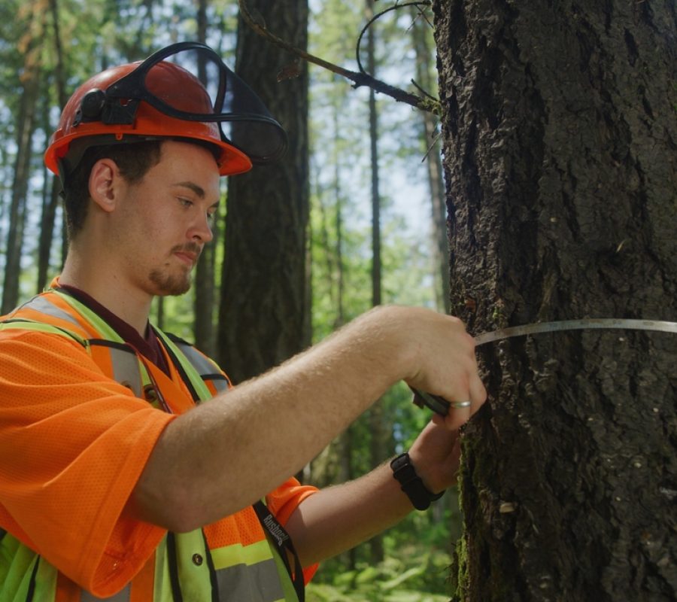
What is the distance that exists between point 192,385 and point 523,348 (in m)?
1.07

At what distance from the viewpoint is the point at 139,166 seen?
203 centimetres

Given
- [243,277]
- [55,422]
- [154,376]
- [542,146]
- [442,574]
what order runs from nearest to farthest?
[55,422]
[542,146]
[154,376]
[243,277]
[442,574]

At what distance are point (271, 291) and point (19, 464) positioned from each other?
3633 millimetres

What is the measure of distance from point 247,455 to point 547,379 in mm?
711

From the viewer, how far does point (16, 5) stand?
1695 centimetres

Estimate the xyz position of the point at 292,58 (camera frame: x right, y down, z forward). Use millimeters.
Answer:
(-365, -1947, 5238)

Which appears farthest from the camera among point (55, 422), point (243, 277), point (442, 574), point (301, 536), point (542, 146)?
point (442, 574)

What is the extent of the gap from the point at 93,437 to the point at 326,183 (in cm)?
2518

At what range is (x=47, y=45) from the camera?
611 inches

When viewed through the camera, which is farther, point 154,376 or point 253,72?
point 253,72

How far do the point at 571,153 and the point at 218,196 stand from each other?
1119mm

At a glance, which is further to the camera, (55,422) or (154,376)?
(154,376)

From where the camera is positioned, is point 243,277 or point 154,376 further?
point 243,277

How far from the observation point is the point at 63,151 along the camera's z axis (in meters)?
2.25

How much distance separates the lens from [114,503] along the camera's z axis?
4.20 ft

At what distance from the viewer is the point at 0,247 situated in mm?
27000

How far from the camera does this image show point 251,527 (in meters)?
1.93

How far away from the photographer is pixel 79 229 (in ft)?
6.99

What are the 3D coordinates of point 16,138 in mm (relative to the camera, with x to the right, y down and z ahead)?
(-9901, -4991, 20094)

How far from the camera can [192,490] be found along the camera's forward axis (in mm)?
1258

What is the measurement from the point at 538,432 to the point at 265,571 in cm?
89

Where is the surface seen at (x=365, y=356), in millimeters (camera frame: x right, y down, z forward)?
(57, 114, 1350)
